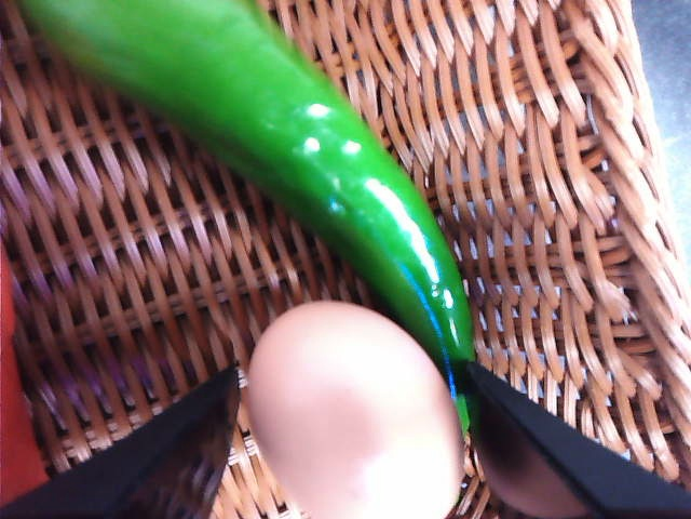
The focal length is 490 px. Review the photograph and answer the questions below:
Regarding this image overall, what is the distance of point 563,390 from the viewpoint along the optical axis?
13.0 cm

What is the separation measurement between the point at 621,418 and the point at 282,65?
115 mm

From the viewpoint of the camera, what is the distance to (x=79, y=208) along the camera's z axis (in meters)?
0.12

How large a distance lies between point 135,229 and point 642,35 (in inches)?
7.03

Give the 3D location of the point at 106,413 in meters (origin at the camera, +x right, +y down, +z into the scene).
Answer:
(-0.063, 0.039, 0.123)

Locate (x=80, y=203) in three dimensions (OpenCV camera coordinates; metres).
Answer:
(-0.066, -0.013, 0.117)

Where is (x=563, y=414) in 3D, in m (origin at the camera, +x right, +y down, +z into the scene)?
(0.055, 0.042, 0.132)

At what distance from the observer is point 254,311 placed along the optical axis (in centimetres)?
13.1

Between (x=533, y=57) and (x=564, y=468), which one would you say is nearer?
(x=564, y=468)

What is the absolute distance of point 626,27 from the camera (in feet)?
0.31

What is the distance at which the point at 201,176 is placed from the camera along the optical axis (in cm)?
12.2

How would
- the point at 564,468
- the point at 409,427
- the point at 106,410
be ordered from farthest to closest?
the point at 106,410 → the point at 409,427 → the point at 564,468

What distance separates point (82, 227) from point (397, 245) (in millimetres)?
76

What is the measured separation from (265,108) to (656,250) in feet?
0.28

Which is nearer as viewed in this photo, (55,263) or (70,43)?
(70,43)

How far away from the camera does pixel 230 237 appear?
12.7cm

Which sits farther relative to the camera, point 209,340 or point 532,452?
point 209,340

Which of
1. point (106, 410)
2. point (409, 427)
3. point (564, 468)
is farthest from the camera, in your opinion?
point (106, 410)

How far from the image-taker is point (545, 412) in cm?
9.8

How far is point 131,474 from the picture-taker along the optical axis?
0.08 meters

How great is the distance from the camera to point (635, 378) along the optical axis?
11.6 centimetres

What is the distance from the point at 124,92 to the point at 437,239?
7.5cm
